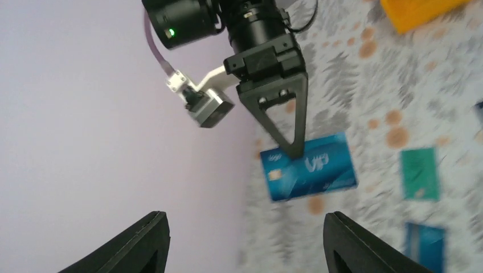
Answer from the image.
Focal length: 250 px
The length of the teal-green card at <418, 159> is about 8.2 cm.
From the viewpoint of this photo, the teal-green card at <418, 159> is 40.8 cm away.
